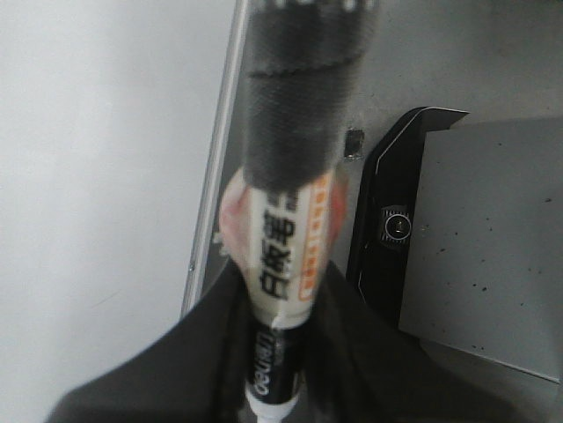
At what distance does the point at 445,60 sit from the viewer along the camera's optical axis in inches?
42.41

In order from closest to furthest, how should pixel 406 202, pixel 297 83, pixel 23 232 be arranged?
pixel 297 83 < pixel 23 232 < pixel 406 202

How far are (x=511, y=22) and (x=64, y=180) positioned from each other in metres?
1.149

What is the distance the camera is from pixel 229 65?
366 mm

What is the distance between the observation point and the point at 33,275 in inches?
10.01

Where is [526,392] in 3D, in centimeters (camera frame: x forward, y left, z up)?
(52.1, -29.3, -24.0)

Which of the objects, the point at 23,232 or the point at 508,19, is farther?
the point at 508,19

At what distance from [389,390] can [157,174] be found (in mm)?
279

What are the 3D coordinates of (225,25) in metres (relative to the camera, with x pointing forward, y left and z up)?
(0.362, 0.047, 0.139)

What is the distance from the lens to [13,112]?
238 millimetres

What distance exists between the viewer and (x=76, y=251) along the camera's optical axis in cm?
27.4

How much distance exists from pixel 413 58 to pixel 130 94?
3.074 feet

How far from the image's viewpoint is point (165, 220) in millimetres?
329

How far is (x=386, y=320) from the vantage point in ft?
2.810

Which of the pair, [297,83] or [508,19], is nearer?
[297,83]

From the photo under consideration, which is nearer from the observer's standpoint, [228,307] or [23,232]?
[228,307]

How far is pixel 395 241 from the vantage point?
2.799ft

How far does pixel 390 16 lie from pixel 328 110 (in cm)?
114.0

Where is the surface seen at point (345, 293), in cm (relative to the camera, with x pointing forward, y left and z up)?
(9.6, -1.4, -2.2)

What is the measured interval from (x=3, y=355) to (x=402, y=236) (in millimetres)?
713

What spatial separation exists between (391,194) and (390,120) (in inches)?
9.81

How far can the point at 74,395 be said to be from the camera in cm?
6.0

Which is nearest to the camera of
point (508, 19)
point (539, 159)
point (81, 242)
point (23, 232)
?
point (23, 232)
